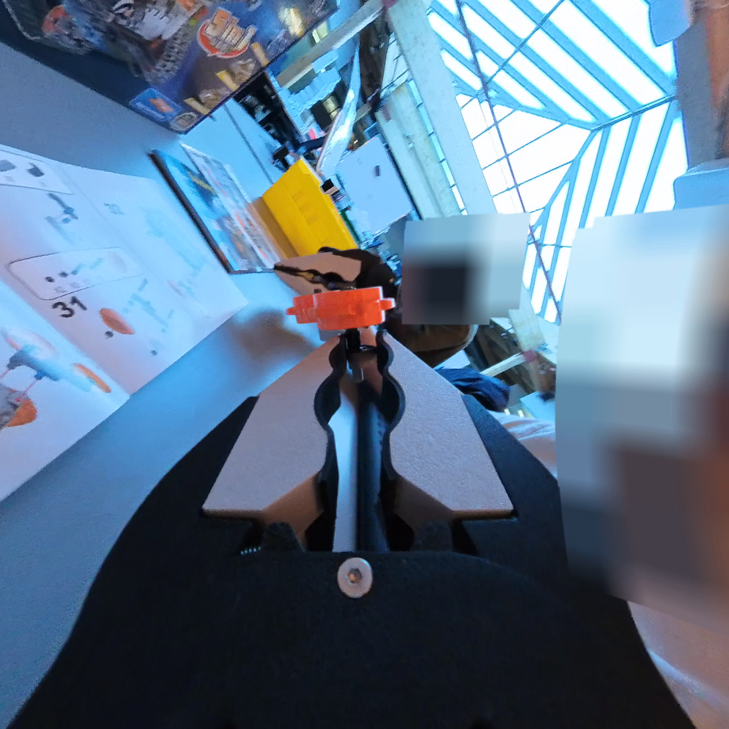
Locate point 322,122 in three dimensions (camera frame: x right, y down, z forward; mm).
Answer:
(-685, -3945, 4993)

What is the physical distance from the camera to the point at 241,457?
7.6 centimetres

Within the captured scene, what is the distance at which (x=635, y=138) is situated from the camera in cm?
459.1

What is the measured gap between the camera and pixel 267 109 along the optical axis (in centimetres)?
423.5

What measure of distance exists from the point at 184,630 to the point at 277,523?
20 mm

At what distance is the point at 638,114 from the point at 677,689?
6816 millimetres

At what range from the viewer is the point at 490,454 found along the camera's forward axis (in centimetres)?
7.6

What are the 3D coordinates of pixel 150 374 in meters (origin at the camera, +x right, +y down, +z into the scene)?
(-0.112, 0.005, 0.160)

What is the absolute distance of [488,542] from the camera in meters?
0.058

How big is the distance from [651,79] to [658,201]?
1516 mm

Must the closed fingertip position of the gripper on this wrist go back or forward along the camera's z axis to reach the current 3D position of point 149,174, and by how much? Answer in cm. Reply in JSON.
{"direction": "forward", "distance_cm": 11.1}

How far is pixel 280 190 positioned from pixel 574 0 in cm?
657.7

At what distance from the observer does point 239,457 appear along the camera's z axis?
7.6cm

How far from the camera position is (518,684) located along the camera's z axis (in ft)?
0.130

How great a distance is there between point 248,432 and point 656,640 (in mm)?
389

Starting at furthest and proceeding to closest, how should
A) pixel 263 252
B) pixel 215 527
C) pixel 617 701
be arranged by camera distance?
1. pixel 263 252
2. pixel 215 527
3. pixel 617 701

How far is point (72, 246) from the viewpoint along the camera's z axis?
154 mm

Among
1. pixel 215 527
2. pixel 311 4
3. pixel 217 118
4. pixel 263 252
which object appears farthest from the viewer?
pixel 217 118

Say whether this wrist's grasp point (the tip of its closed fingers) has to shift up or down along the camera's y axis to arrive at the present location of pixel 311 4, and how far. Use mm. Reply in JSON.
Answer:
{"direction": "up", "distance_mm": 332}

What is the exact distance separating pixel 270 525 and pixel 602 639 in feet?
0.189

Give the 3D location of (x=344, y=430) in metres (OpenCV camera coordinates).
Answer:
(-0.024, 0.083, 0.382)

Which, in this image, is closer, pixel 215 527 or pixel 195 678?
pixel 195 678

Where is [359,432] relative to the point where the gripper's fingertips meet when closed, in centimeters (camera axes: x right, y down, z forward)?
(-0.6, 10.9, 27.0)

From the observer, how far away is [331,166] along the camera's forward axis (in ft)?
4.401

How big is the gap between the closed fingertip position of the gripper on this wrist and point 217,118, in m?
0.672

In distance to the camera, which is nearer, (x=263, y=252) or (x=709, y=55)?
(x=263, y=252)

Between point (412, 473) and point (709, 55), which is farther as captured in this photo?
point (709, 55)
